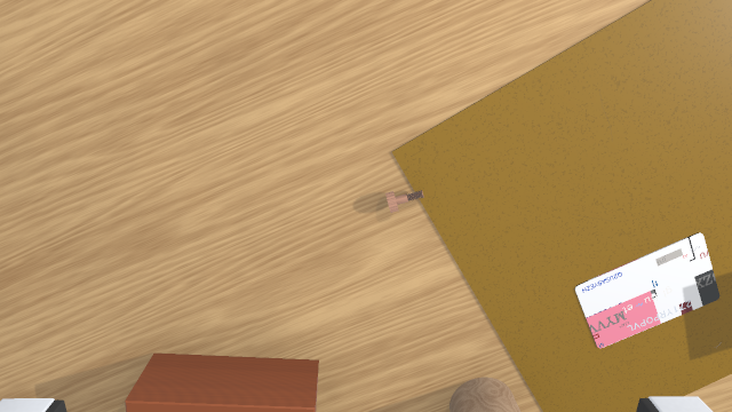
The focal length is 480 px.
Estimate how far from the lens the bolt near x=400, y=199 is. (in metres) Digits only.

0.283

Which of these two is further from the camera: the card near x=649, y=291, the point at x=617, y=82?

card near x=649, y=291

Is the point at x=74, y=411 in front of the point at x=482, y=134, as seen from the camera? (yes/no)

No.

What's the z-distance of the point at x=662, y=46 from the camera? (in metres) Digits only.

0.269

How much distance separates the camera from the point at x=716, y=245? (in metres) Digits only.

0.310

Depth reading at the point at x=538, y=236? (in metres) Digits only.

0.303

